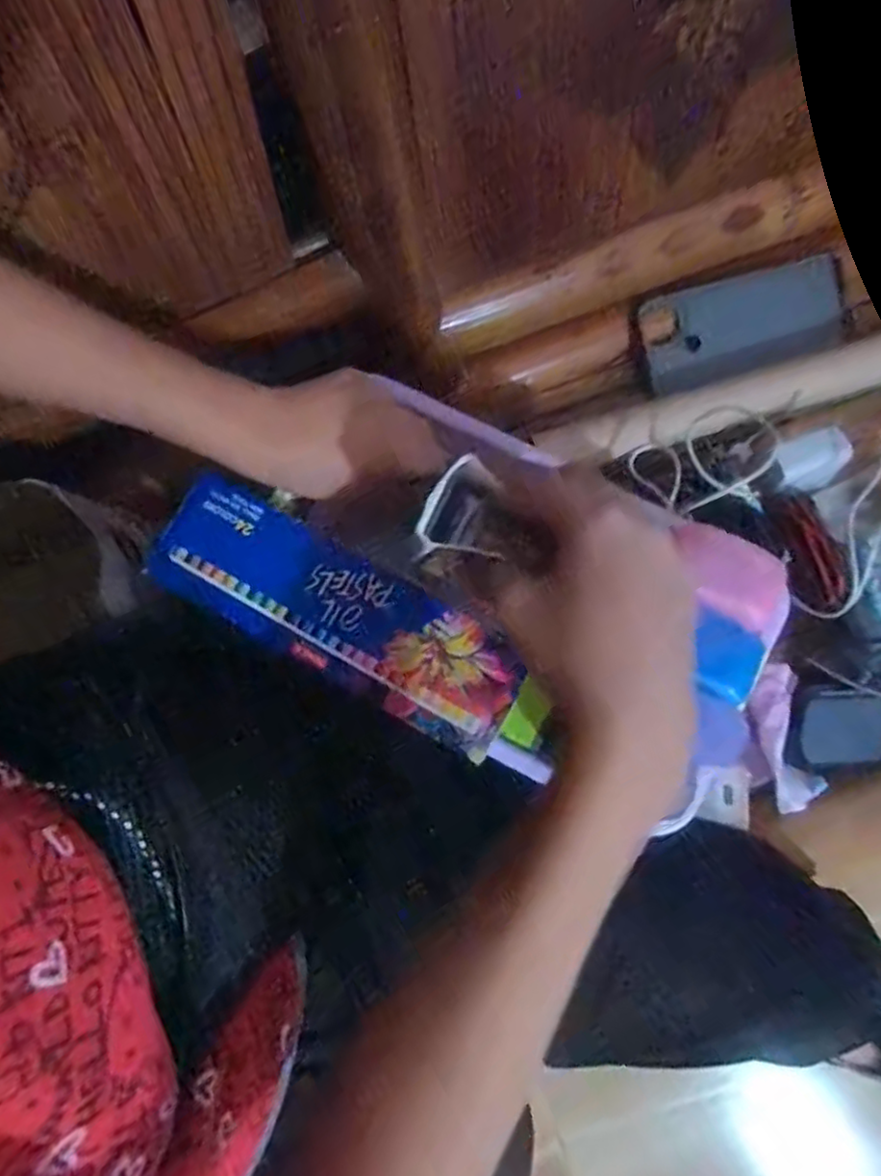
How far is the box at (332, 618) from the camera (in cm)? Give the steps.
Edge pixels: (169, 520), (510, 710)
Actual size ≈ 21.2 cm
Apparent size = √((510 - 169)² + (710 - 520)²) = 390 px
Focal length ≈ 650 px
Depth = focal length · actual size / apparent size = 650 · 21.2 / 390 = 35.3 cm
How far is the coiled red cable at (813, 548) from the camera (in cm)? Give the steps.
Edge pixels: (790, 492), (834, 618)
Actual size ≈ 9.0 cm
Apparent size = √((834 - 790)² + (618 - 492)²) = 133 px
Depth = focal length · actual size / apparent size = 650 · 9.0 / 133 = 44.0 cm
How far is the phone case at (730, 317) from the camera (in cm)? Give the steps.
Edge pixels: (644, 352), (841, 297)
Actual size ≈ 16.2 cm
Apparent size = √((841 - 644)² + (352 - 297)²) = 205 px
Depth = focal length · actual size / apparent size = 650 · 16.2 / 205 = 51.4 cm
